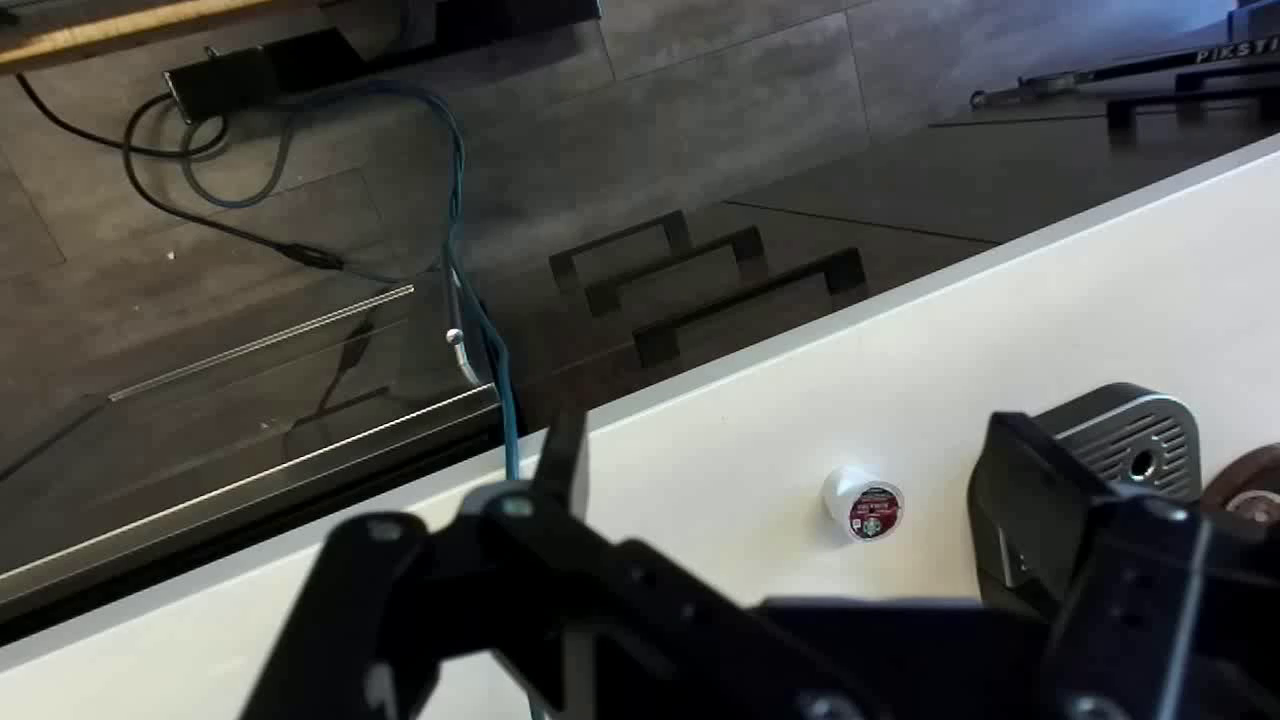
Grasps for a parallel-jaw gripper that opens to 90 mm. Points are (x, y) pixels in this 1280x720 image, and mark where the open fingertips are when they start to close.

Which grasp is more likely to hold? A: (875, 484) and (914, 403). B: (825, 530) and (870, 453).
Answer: B

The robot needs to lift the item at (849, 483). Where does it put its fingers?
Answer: [[823, 529], [883, 460]]

